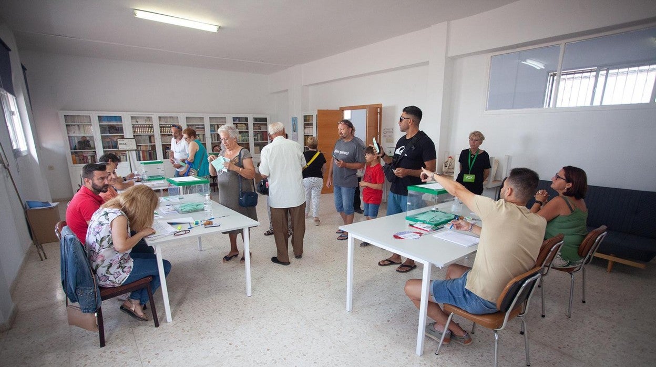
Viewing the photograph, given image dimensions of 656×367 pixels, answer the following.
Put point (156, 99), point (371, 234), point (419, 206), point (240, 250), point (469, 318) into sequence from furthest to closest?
point (156, 99)
point (240, 250)
point (419, 206)
point (371, 234)
point (469, 318)

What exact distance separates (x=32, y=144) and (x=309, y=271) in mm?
5666

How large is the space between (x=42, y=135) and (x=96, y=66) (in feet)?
6.36

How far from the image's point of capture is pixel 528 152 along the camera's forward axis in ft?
13.2

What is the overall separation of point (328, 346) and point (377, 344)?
0.36m

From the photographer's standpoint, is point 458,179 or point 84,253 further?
point 458,179

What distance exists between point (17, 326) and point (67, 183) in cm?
576

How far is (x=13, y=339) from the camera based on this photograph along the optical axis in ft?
6.96

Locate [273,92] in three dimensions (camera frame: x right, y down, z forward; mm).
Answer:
(-1741, -2875, 8953)

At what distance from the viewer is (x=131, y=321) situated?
7.72 ft

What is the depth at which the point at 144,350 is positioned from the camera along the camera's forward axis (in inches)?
79.5

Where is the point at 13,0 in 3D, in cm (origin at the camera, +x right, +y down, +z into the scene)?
(-397, -231, 356)

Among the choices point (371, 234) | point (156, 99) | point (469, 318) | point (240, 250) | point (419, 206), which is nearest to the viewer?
point (469, 318)

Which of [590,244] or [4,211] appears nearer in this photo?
[590,244]

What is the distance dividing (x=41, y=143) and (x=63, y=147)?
375 mm

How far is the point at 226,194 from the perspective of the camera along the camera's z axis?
314 centimetres

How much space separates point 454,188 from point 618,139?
3.16 meters

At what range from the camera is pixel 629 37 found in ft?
10.7

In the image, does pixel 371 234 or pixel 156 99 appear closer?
pixel 371 234

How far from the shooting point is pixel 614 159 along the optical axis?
343 centimetres

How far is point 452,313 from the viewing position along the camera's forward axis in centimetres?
182

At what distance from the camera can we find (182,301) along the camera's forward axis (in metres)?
2.61

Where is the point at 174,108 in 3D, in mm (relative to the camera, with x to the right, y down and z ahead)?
(-4162, -2028, 7645)
